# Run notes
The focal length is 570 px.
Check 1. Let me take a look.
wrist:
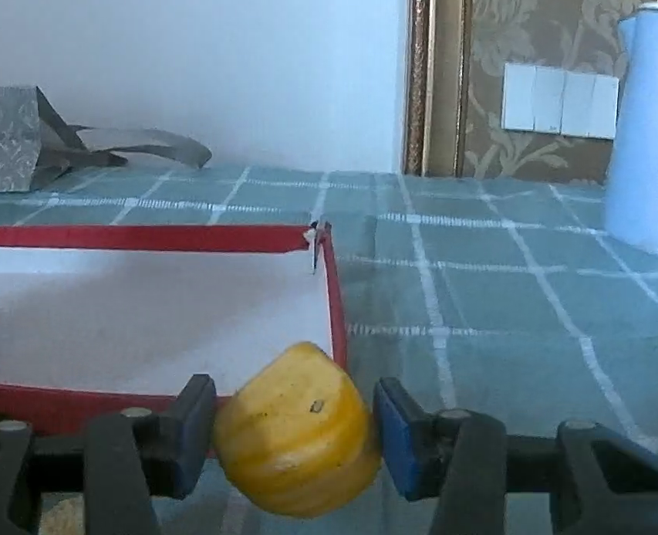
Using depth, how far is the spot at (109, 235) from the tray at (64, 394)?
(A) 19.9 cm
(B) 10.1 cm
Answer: (A) 19.9 cm
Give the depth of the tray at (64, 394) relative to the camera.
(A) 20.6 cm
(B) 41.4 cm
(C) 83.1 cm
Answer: (A) 20.6 cm
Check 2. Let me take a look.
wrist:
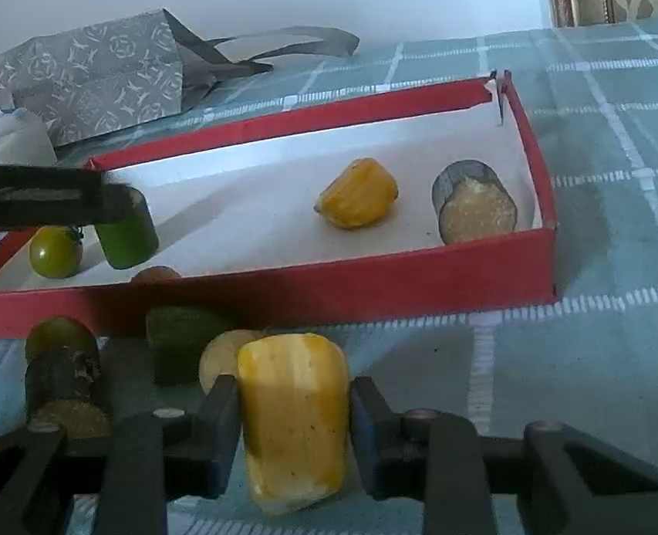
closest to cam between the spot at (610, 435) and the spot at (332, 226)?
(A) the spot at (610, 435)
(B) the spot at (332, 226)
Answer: (A) the spot at (610, 435)
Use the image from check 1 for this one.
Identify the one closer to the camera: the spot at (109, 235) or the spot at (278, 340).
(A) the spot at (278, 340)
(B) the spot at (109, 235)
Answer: (A) the spot at (278, 340)
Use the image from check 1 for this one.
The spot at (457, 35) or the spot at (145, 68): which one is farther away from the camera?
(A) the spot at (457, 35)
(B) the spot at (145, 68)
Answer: (B) the spot at (145, 68)
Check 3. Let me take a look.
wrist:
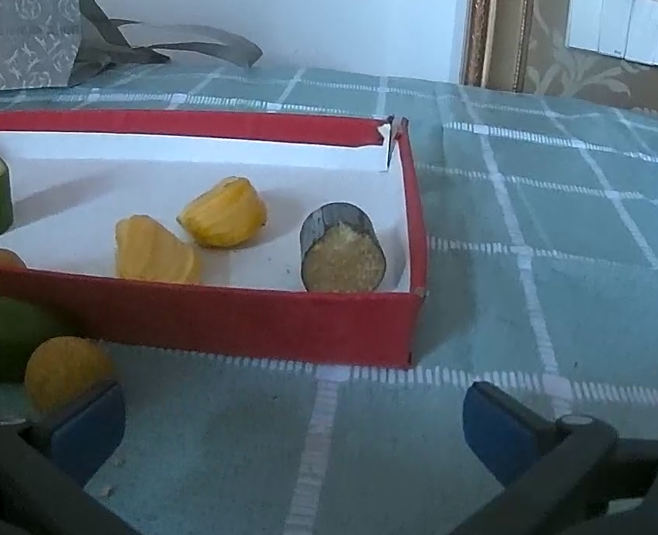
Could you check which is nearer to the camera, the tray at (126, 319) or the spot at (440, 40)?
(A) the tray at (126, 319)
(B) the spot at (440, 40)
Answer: (A) the tray at (126, 319)
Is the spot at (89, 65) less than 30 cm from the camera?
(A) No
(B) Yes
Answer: (A) No
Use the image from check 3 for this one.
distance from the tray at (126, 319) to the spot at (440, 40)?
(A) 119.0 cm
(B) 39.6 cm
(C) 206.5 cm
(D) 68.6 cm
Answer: (D) 68.6 cm
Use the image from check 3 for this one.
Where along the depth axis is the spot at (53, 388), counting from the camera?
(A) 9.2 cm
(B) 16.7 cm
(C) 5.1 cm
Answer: (B) 16.7 cm
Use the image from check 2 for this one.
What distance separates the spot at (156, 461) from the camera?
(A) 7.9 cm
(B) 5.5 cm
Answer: (A) 7.9 cm
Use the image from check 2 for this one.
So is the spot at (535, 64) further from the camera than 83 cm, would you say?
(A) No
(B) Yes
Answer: (A) No
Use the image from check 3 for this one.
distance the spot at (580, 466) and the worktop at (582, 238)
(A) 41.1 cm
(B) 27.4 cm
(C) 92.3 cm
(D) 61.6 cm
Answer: (B) 27.4 cm
